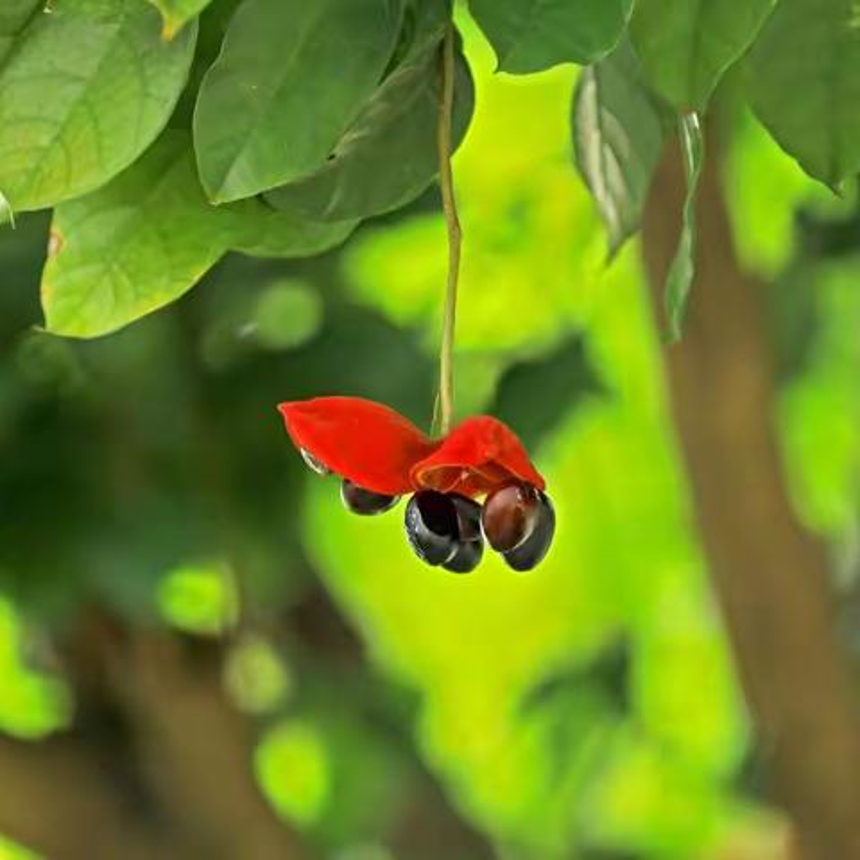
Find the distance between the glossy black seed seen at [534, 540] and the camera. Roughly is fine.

80 cm.

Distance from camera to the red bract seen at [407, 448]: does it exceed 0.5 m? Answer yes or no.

Yes.

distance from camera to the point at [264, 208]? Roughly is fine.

84 cm.

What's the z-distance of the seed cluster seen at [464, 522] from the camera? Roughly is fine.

80 cm.

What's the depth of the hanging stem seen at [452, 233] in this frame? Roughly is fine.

82 cm.

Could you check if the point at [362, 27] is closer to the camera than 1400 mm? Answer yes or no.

Yes.

